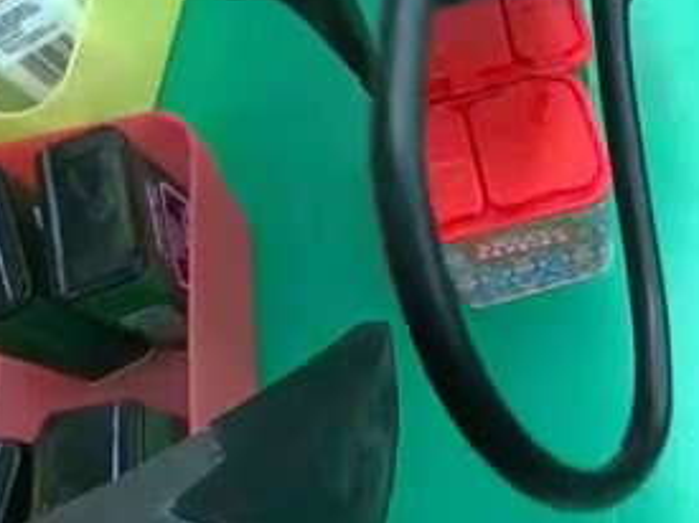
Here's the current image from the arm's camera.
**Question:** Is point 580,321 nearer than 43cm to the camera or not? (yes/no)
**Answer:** Yes.

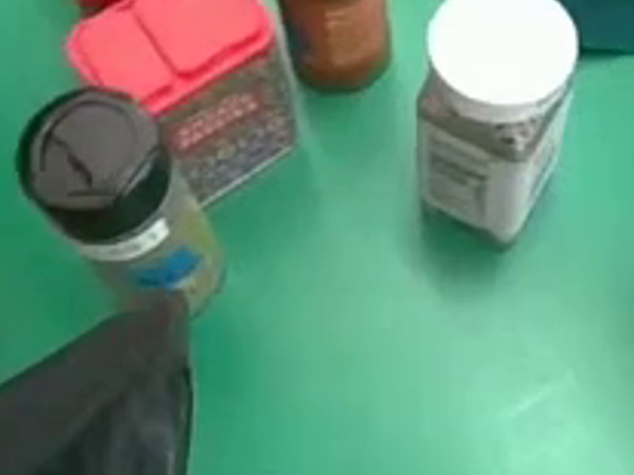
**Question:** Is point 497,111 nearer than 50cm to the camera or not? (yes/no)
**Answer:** Yes.

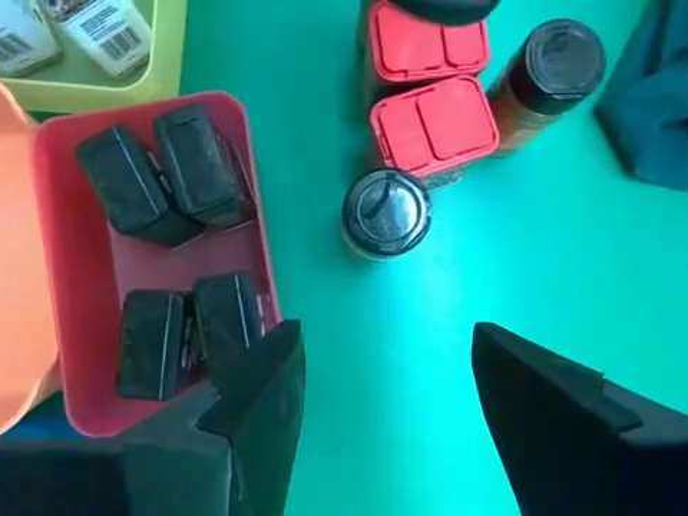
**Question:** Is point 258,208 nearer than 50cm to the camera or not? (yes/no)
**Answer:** Yes.

